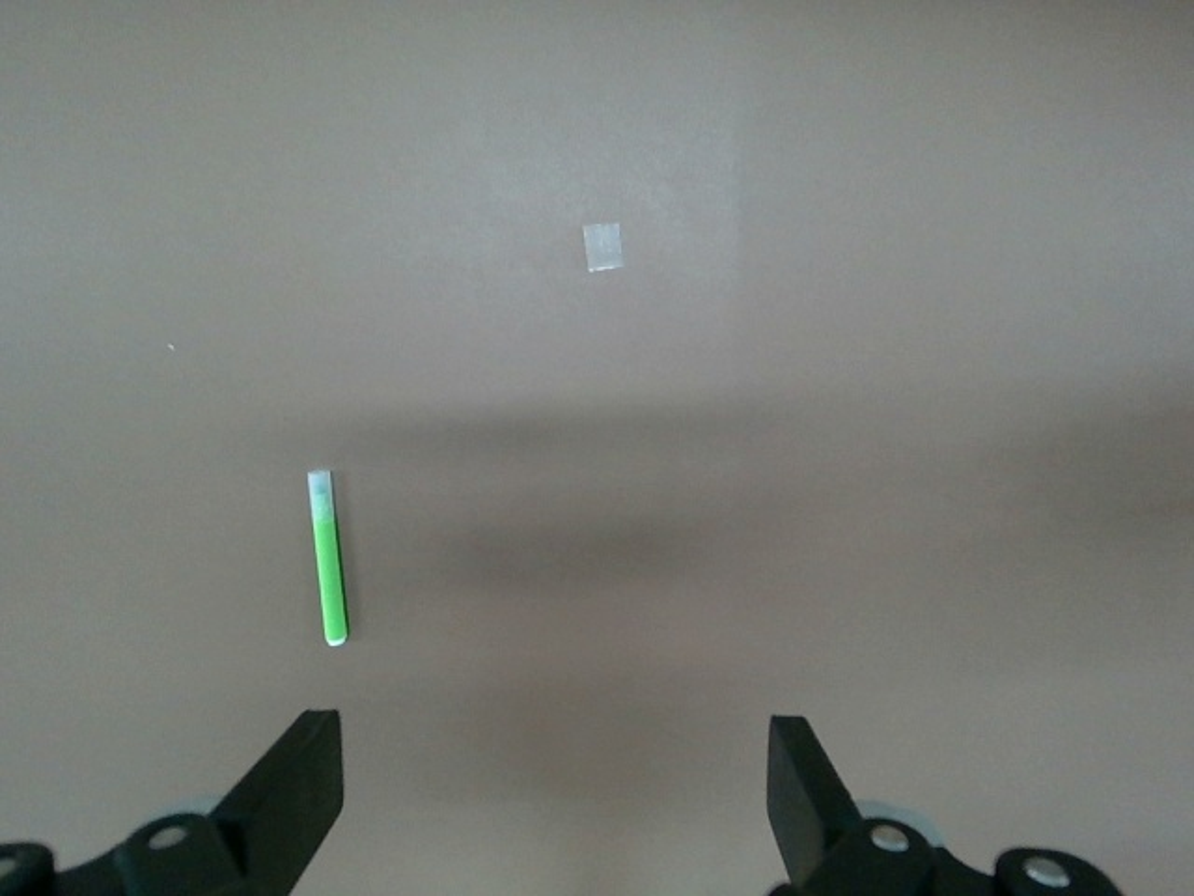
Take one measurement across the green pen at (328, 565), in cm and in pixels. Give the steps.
Actual size ≈ 13.3 cm
Edges: (318, 470), (338, 645)
Size in the image = sqrt((338 - 318)^2 + (645 - 470)^2) = 176 px
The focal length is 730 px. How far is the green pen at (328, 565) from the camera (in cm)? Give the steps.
Depth = focal length * actual size / size in the image = 730 * 13.3 / 176 = 55.2 cm
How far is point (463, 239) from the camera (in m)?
0.488
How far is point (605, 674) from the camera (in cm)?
55.9
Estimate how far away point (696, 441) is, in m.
0.522
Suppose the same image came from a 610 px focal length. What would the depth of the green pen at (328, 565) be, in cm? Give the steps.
Depth = focal length * actual size / size in the image = 610 * 13.3 / 176 = 46.1 cm
